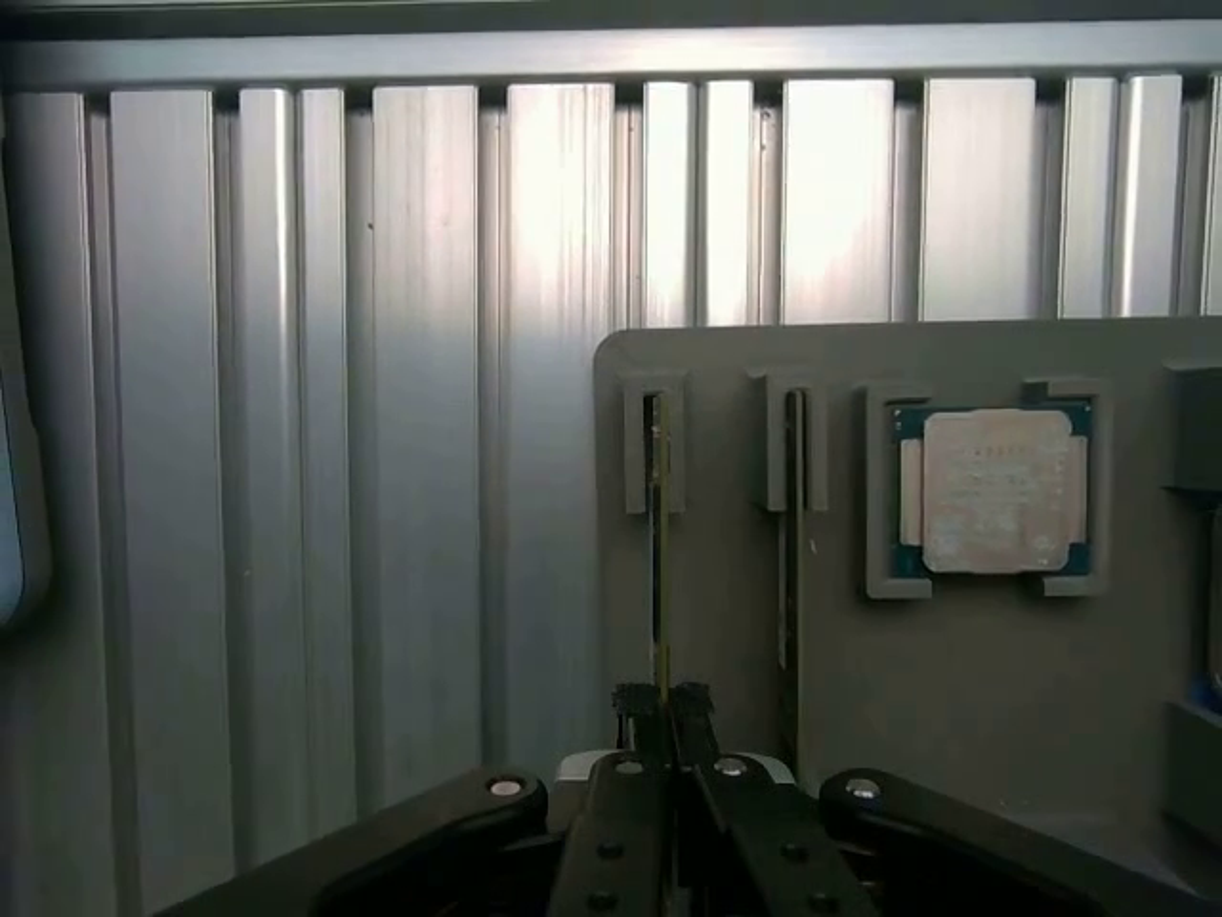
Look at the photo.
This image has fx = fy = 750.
Set the gripper width for the square silver processor located at (1003, 472): how wide is it?
4.3 cm
